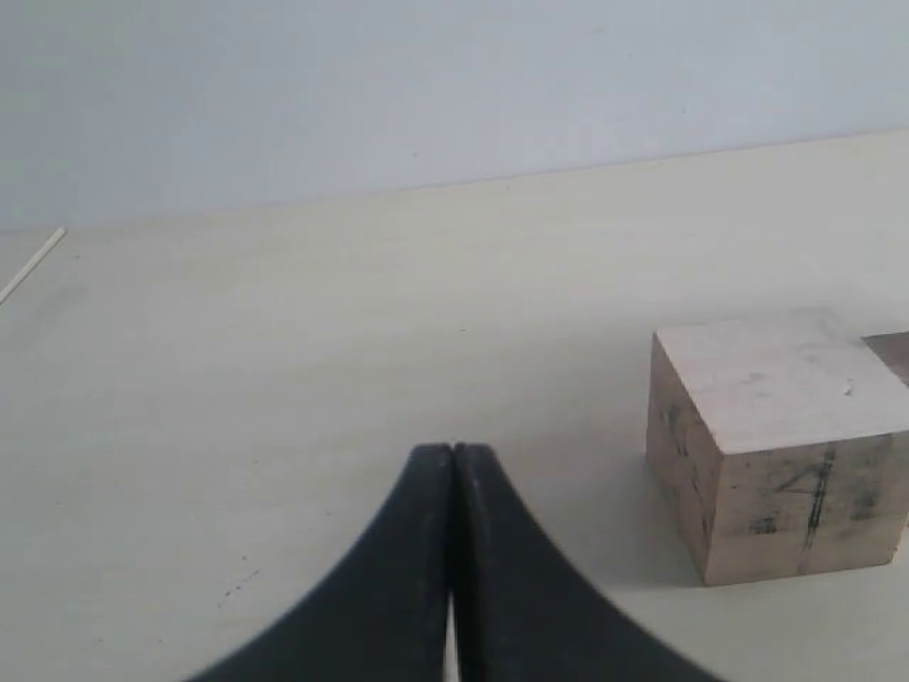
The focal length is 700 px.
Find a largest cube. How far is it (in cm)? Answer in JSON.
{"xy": [776, 441], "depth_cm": 25.2}
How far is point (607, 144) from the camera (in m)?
0.649
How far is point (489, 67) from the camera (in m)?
0.613
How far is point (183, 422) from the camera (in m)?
0.427
